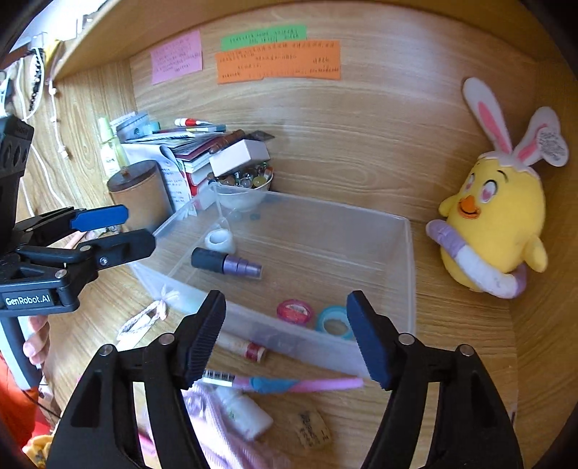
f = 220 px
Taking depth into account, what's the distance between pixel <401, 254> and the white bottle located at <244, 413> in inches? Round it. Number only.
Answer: 8
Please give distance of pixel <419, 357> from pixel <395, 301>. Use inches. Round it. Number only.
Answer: 5
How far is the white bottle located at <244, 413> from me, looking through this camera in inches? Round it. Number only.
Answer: 5
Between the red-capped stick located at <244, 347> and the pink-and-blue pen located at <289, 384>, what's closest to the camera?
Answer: pink-and-blue pen
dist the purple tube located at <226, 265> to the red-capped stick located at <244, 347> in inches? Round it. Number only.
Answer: 4
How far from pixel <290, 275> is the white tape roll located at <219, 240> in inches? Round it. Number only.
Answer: 4
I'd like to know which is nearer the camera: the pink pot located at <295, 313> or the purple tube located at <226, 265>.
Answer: pink pot
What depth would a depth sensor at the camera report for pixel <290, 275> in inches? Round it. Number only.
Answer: 10
